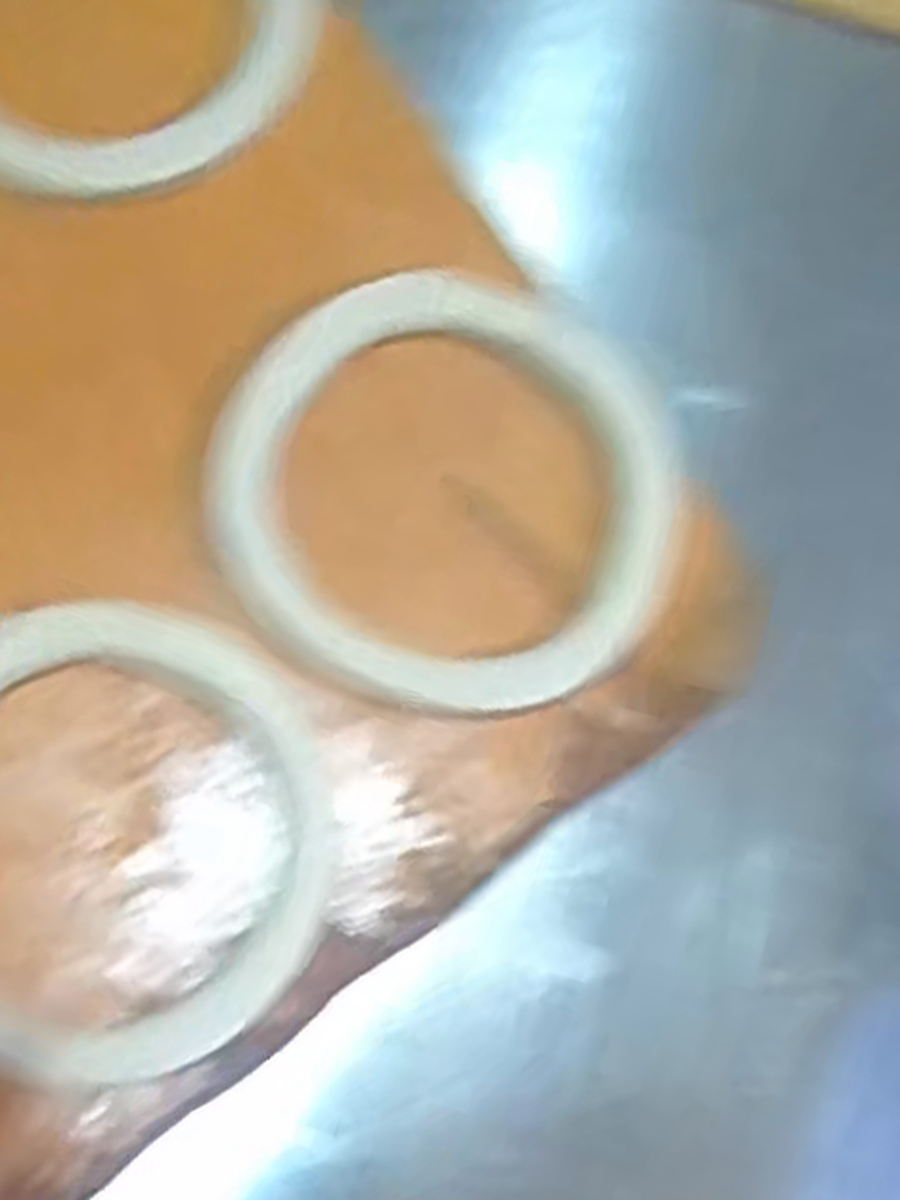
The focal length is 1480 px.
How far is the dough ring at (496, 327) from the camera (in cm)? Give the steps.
Edge pixels: (203, 491), (686, 491)
Physical span ≈ 16.8 cm
Span in pixels = 686 − 203 = 483 px
Depth = focal length × physical span ÷ span in pixels = 1480 × 16.8 ÷ 483 = 51.5 cm
